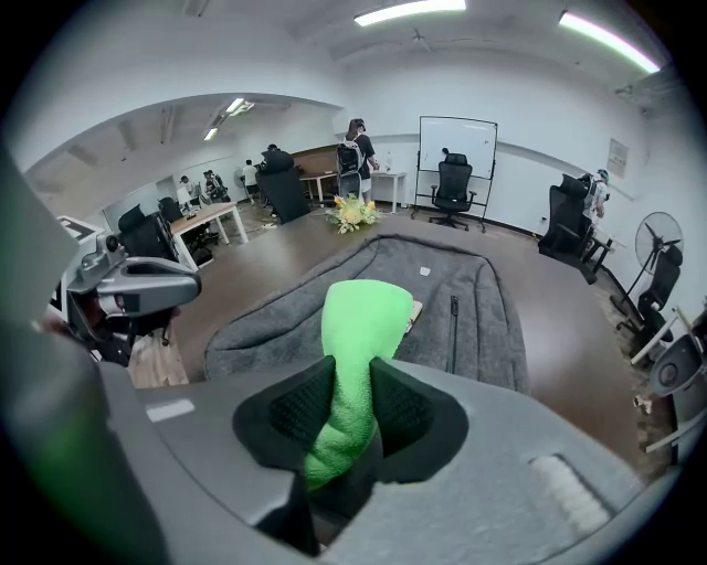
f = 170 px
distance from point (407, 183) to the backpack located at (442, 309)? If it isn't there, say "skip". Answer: ~347.1 cm.
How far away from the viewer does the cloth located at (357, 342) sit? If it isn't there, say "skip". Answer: ~10.0 cm.
